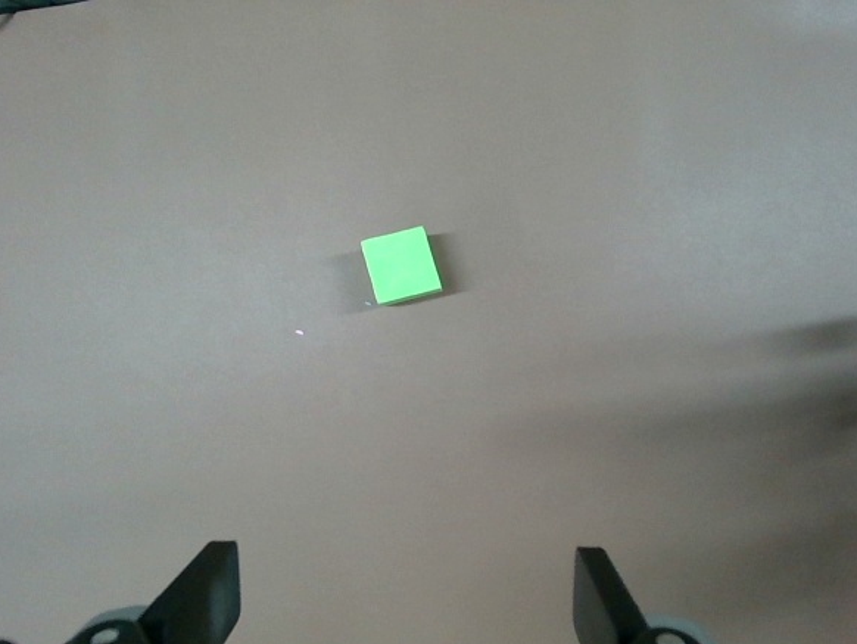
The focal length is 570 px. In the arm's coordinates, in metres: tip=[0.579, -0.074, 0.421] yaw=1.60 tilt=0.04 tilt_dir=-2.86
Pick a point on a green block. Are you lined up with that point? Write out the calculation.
Green block: at (401, 266)
Going straight down, the gripper lands at: (439, 401)
Offset right in the picture ≈ -0.030 m
Offset up in the picture ≈ 0.132 m
Picture right, in the arm's axes = (cos(yaw), sin(yaw)) = (cos(1.60), sin(1.60)) = (-0.029, 1.000)
Picture up, in the arm's axes = (-sin(yaw), cos(yaw)) = (-1.000, -0.029)
Move = offset right · picture right + offset up · picture up = -0.030 · (-0.029, 1.000) + 0.132 · (-1.000, -0.029) = (-0.131, -0.034) m
Target = tip + move = (0.579, -0.074) + (-0.131, -0.034) = (0.448, -0.108) m
Distance to move = √((-0.131)² + (-0.034)²) = 0.135 m
Lined up (within 0.02 m)? 0.135 ≥ 0.02, so no
